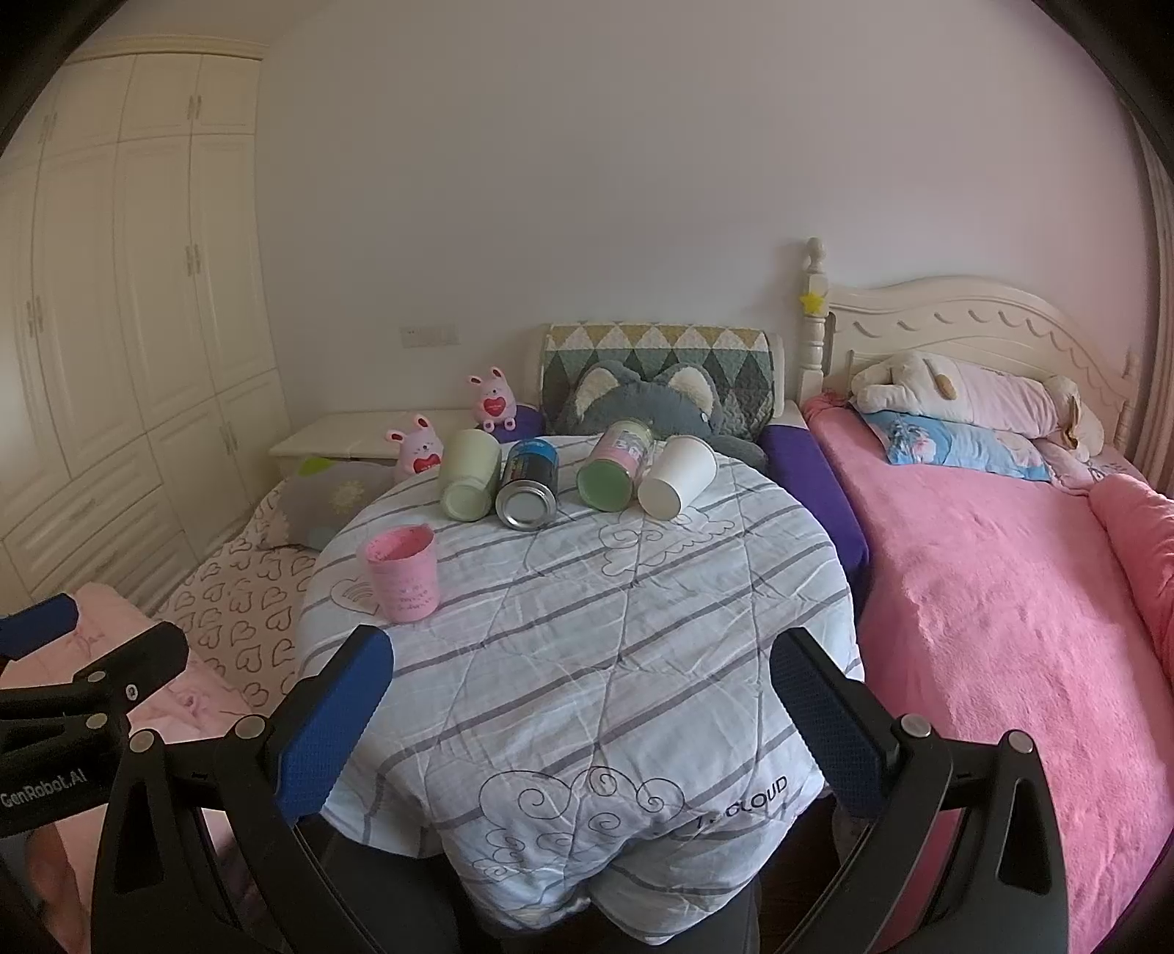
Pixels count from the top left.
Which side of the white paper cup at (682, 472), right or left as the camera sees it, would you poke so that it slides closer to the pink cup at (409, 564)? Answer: right
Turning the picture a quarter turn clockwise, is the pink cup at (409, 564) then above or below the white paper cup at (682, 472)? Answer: above
